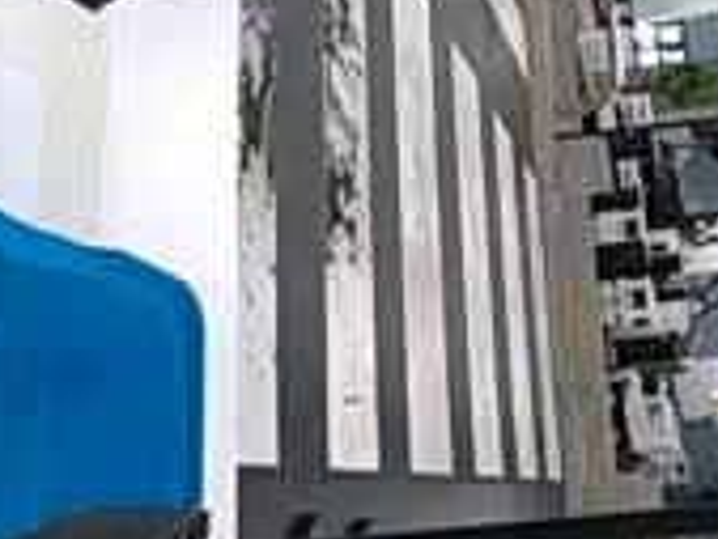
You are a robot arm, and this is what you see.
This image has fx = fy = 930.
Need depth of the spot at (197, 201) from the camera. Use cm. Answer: It's roughly 66.5 cm from the lens.
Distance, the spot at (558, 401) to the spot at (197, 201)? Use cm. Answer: Close to 623.1 cm.
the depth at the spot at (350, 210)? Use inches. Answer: Looks like 122.7 in.
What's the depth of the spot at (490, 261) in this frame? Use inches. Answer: About 196.3 in from the camera.
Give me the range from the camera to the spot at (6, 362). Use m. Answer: Roughly 0.475 m.
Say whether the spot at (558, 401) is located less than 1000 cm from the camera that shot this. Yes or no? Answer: Yes
